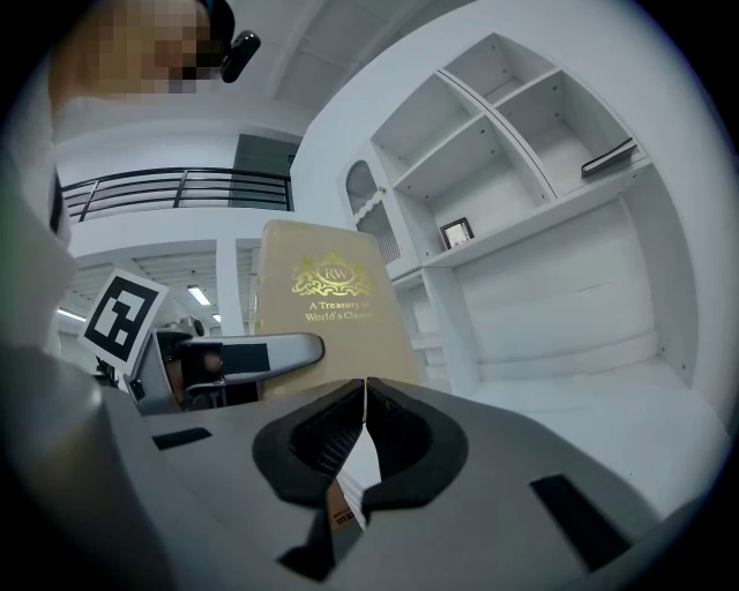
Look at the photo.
**Question:** What's the camera depth reading for pixel <314, 260>?
(A) 7.6 inches
(B) 3.6 inches
(C) 16.0 inches
**Answer:** A

**Question:** camera distance: pixel <515, 343> less than pixel <288, 192>?
(A) No
(B) Yes
**Answer:** B

**Question:** Figure out the depth difference between pixel <285, 203> and the closer pixel <434, 380>
(A) 34.9 inches
(B) 61.9 inches
**Answer:** B

**Question:** I want to know how far pixel <260, 201> is from the camera.
(A) 24.6 inches
(B) 86.9 inches
(C) 46.3 inches
(D) 13.1 inches
**Answer:** B

**Question:** Would you say pixel <477, 192> sits under 40 inches away from the camera?
(A) No
(B) Yes
**Answer:** B

